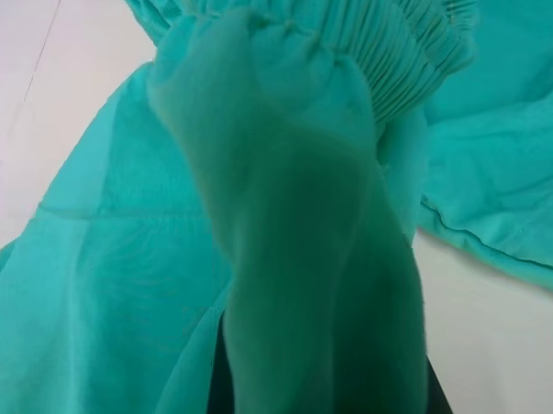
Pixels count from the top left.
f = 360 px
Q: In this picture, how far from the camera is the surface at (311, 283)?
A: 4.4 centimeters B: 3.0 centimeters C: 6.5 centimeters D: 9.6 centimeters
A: C
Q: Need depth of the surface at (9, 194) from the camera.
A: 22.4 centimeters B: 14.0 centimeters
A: A
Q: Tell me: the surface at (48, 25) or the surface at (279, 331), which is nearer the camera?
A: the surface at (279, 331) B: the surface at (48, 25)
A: A
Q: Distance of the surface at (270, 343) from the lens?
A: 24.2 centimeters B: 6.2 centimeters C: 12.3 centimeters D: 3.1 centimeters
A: B
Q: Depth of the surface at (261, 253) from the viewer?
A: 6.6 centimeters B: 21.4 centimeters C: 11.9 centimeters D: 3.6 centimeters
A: A
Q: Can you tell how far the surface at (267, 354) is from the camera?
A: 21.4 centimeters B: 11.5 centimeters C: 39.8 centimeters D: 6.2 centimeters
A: D
